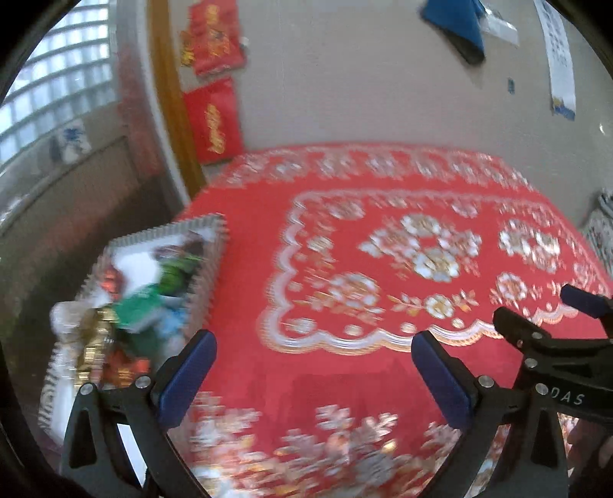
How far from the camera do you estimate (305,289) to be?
0.230 m

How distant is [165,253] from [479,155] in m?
0.773

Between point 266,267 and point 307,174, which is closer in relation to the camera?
point 266,267

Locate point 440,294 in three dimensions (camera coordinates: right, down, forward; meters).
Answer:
(0.127, 0.031, 0.207)

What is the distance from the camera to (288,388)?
0.159 m

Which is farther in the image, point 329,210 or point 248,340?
point 329,210

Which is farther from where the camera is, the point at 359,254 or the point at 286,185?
the point at 286,185

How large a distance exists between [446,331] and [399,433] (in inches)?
3.83

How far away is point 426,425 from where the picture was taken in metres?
0.124

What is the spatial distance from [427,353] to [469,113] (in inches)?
28.86

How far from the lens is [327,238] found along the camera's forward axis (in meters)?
0.282

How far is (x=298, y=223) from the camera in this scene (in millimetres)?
312

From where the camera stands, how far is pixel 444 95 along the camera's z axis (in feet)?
1.476

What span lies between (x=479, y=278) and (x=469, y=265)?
0.021 metres

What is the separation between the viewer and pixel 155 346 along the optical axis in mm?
164

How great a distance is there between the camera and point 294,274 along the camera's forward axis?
0.246 metres

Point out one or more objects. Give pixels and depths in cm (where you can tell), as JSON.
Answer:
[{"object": "window", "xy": [50, 92]}, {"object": "striped box", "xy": [209, 268]}, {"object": "red floral tablecloth", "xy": [345, 379], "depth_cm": 16.1}, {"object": "grey wall", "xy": [345, 77], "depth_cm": 46.9}]

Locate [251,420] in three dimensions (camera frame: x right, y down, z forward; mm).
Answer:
(-45, 116, 141)
